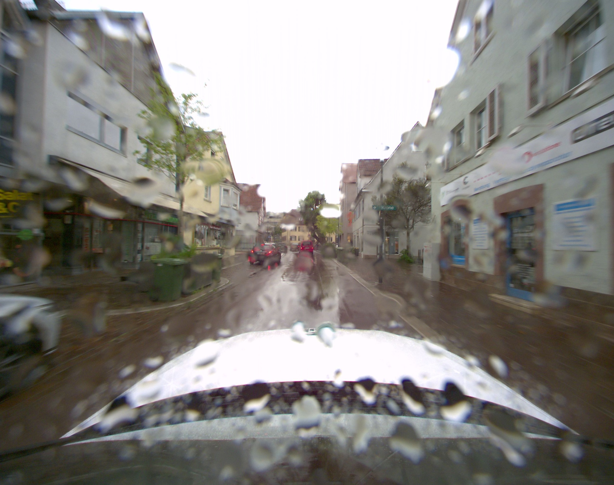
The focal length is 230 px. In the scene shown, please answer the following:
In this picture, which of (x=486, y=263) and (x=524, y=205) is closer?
(x=524, y=205)

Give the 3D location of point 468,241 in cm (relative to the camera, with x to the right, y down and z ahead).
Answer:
(490, 2, 717)

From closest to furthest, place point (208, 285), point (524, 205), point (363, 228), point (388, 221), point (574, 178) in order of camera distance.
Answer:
point (574, 178), point (524, 205), point (208, 285), point (388, 221), point (363, 228)

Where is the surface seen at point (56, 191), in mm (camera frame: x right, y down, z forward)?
(-9165, -1759, 8256)

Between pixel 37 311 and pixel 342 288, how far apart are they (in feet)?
21.5

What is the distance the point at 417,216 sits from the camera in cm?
1744

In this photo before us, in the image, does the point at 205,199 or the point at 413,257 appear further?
the point at 413,257

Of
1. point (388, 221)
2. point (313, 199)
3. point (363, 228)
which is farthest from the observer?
point (313, 199)

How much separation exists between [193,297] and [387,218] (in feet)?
47.7

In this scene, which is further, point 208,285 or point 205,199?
point 205,199

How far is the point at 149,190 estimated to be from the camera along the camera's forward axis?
10.8m

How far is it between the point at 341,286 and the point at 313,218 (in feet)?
109

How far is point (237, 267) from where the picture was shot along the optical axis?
13538 millimetres

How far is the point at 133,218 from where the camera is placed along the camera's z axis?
10688 millimetres

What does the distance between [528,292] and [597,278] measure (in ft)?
5.25

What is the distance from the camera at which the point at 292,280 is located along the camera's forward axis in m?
9.21

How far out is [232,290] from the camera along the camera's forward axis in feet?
24.4

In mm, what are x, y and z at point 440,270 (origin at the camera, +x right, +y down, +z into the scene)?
(5032, 1112, 8965)

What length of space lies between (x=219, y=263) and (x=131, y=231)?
5.55m

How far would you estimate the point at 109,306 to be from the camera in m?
5.00

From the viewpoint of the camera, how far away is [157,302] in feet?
18.3

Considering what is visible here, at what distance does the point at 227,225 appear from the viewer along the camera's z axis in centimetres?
2145

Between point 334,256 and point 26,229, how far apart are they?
19.6m
